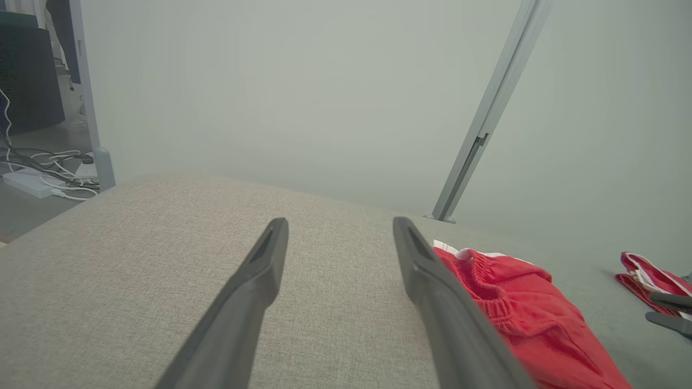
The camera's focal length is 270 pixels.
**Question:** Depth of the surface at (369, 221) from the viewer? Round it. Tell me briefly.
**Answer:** Approximately 41 centimetres.

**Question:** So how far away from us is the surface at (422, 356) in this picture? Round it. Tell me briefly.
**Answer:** Its depth is about 22 centimetres.

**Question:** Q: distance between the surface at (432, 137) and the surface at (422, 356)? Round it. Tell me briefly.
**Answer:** I get 59 centimetres.

